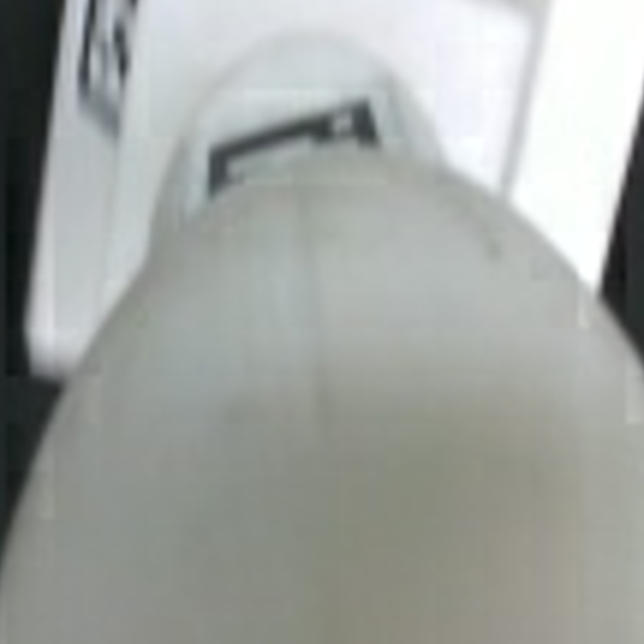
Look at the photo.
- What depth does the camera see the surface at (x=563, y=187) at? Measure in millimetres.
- 179 millimetres
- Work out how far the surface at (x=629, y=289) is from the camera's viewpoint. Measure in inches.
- 8.6 inches
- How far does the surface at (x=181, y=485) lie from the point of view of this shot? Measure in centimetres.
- 6.8 centimetres
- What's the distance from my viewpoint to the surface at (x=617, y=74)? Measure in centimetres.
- 17.5 centimetres
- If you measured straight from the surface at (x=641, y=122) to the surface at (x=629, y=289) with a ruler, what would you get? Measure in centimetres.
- 2.2 centimetres
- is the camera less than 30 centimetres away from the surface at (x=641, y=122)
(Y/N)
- Y
